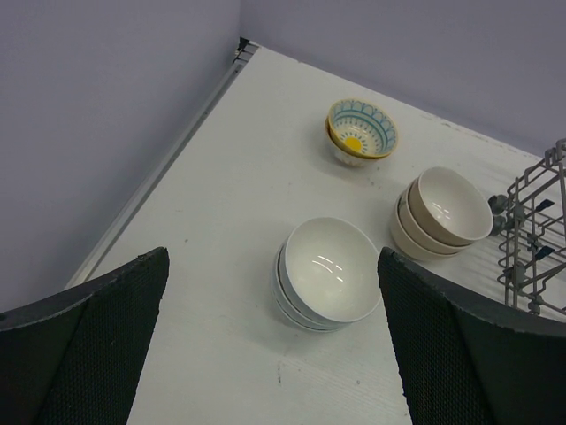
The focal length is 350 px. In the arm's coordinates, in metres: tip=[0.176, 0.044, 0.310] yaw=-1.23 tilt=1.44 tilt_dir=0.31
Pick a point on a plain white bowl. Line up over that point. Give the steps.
Plain white bowl: at (409, 223)
Where the gripper would land: (234, 380)
Gap right in the picture ≈ 0.212 m
Gap up in the picture ≈ 0.183 m
Picture right, in the arm's axes = (cos(yaw), sin(yaw)) = (cos(-1.23), sin(-1.23)) = (0.334, -0.942)
Picture up, in the arm's axes = (-sin(yaw), cos(yaw)) = (0.942, 0.334)
Move = gap right × picture right + gap up × picture up = 0.212 × (0.334, -0.942) + 0.183 × (0.942, 0.334) = (0.243, -0.139) m
Target = tip + move = (0.176, 0.044) + (0.243, -0.139) = (0.419, -0.095) m
Distance to move = √(0.243² + (-0.139)²) = 0.280 m
Lined up already (within 0.02 m)? 0.280 ≥ 0.02, so no
